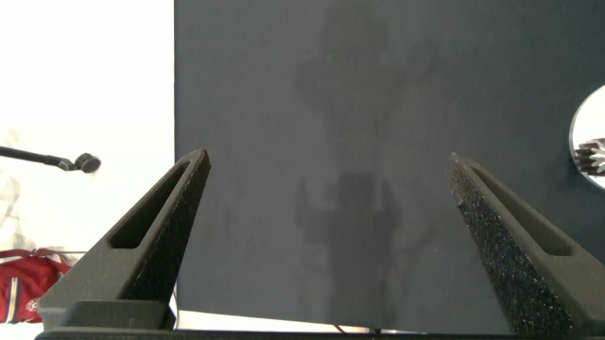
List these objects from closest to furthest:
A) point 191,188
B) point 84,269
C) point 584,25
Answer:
point 84,269 → point 191,188 → point 584,25

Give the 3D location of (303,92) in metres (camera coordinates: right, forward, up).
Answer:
(0.002, 0.411, 0.104)

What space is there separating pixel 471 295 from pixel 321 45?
37.2cm

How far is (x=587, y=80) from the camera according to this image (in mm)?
355

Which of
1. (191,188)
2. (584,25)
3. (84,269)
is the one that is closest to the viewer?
(84,269)

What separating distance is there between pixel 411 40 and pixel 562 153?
0.226 metres

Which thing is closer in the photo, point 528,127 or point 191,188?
point 191,188

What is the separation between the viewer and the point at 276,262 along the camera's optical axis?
42.1cm

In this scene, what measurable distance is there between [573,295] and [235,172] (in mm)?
394

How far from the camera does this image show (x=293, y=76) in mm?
413

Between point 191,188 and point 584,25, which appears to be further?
point 584,25

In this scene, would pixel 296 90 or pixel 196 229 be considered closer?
pixel 296 90

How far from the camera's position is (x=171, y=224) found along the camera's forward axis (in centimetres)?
8.8

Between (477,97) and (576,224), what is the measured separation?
0.188m

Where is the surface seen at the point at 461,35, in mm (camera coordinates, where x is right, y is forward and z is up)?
(197, 377, 167)

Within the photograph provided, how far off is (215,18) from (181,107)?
13.4 centimetres

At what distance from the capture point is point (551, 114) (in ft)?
1.187

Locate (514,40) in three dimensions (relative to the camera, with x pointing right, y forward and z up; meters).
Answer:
(0.257, 0.367, 0.157)

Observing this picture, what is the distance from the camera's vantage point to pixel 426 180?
387 millimetres

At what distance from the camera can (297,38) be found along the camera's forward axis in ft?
1.347

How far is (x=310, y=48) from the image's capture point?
408 mm

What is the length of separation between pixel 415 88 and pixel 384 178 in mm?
120

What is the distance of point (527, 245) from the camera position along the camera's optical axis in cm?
8.0
